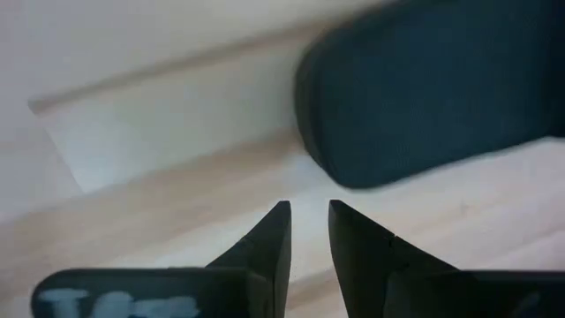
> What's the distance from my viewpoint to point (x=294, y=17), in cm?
12.7 centimetres
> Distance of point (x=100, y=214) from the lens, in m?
0.135 metres
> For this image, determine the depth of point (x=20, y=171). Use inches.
4.8 inches
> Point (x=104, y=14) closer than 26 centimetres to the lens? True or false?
True
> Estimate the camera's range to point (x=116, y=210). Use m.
0.136 metres
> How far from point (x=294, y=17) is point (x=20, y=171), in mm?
137 millimetres
